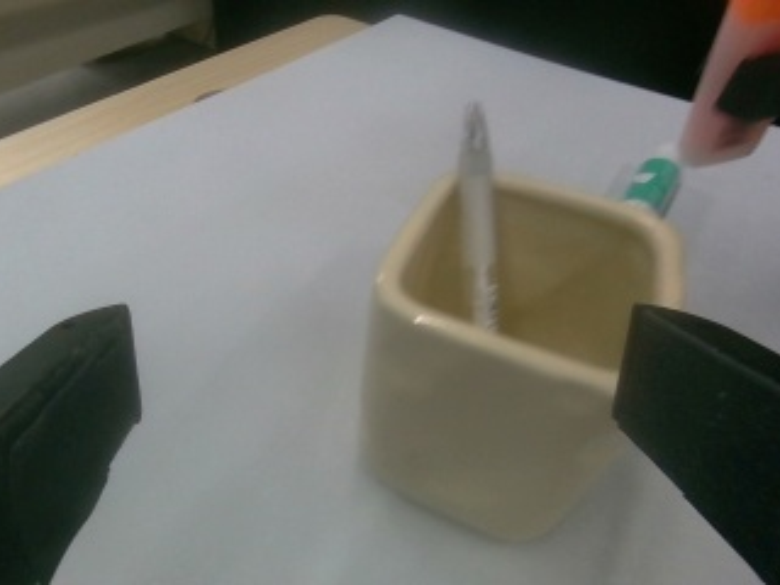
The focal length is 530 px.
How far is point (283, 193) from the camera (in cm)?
35.8
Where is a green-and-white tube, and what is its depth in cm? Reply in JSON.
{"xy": [649, 184], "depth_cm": 33.1}
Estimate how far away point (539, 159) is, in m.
0.394
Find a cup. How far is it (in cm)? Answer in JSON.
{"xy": [522, 366], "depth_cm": 13.1}
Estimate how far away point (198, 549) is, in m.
0.201
